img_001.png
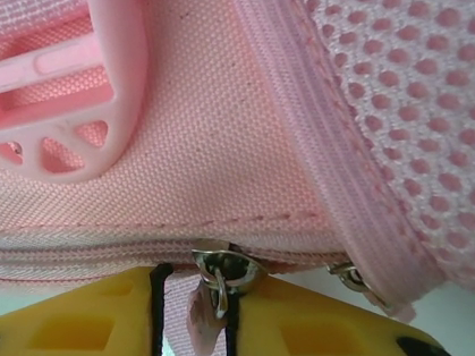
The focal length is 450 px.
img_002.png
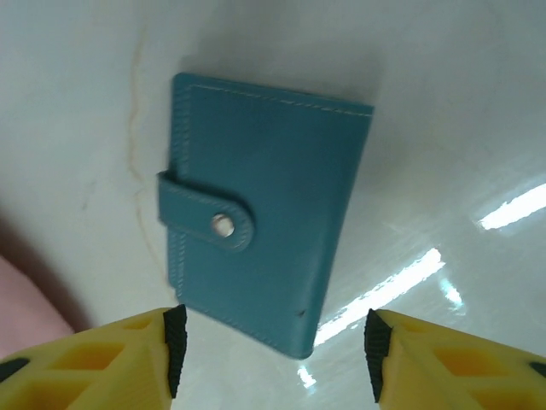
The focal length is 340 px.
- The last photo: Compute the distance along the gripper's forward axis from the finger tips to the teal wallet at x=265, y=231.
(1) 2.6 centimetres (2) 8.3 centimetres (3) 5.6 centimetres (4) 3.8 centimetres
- 4
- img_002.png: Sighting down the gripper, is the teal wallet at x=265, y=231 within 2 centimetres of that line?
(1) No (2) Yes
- 2
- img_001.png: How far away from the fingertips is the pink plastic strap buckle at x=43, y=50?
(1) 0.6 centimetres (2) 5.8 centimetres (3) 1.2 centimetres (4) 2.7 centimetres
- 2
